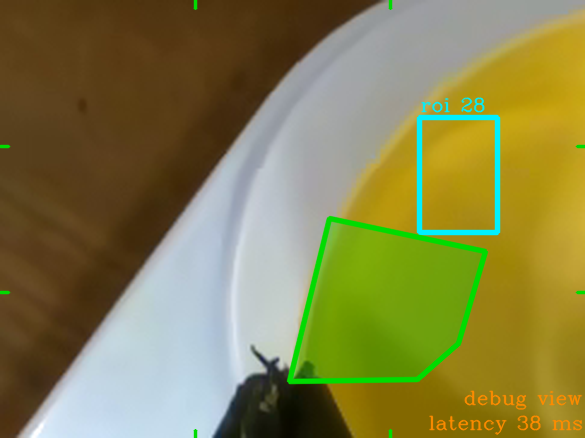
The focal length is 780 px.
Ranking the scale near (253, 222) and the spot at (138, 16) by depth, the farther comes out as the spot at (138, 16).
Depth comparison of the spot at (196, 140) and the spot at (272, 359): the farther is the spot at (196, 140).
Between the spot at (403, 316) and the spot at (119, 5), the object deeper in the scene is the spot at (119, 5).
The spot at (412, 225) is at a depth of 14.8 cm.
